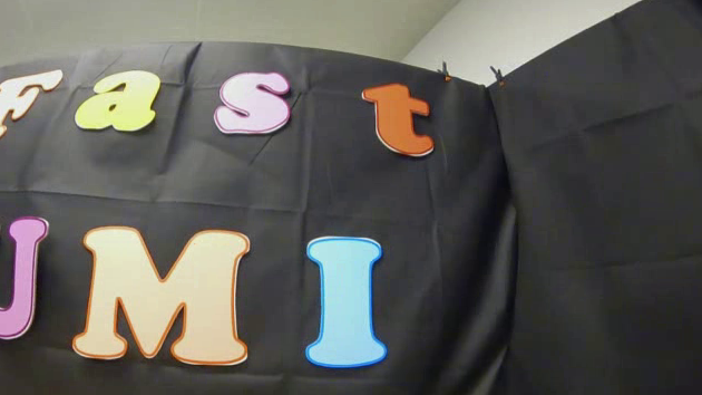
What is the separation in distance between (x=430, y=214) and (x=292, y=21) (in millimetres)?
1983

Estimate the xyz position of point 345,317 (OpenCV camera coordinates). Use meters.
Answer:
(-0.006, 0.289, 0.725)

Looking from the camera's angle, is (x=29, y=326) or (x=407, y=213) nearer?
(x=29, y=326)

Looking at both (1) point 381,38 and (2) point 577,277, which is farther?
(1) point 381,38

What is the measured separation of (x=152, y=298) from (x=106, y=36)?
2.472m

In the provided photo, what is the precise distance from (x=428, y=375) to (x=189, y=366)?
54.3 centimetres

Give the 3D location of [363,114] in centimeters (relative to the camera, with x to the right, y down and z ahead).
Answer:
(4.3, -26.8, 99.1)

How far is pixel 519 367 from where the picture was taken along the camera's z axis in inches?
30.52

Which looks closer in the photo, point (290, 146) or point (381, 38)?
point (290, 146)

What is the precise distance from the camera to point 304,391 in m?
0.628

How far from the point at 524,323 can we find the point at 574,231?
0.999 ft

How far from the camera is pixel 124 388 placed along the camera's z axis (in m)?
0.512

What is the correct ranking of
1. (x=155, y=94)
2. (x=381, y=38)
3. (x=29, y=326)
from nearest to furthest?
(x=29, y=326) < (x=155, y=94) < (x=381, y=38)

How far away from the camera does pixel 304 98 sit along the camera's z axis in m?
0.961

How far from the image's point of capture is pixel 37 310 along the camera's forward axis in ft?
1.650

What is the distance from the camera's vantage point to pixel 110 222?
0.654 metres

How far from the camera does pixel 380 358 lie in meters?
0.704

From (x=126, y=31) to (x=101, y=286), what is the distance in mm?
2355

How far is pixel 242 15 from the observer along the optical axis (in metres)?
2.049

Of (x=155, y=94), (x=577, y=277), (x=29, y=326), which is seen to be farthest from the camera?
(x=155, y=94)

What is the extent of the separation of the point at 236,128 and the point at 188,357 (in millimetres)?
627

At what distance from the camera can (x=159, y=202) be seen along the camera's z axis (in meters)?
0.719

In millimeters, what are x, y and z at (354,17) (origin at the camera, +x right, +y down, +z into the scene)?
(96, -1402, 2141)
